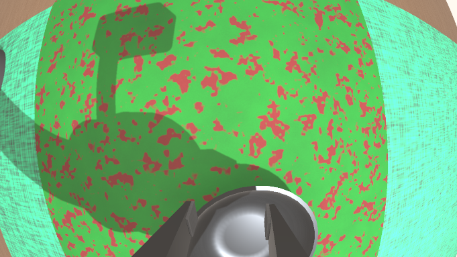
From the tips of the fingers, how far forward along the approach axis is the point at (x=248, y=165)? 4.8 centimeters ahead.
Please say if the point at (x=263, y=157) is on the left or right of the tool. Going by the photo, right.
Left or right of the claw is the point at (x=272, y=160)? The answer is right.
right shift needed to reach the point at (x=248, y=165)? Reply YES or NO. YES
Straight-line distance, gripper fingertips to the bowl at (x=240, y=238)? The gap is 5.6 centimeters.
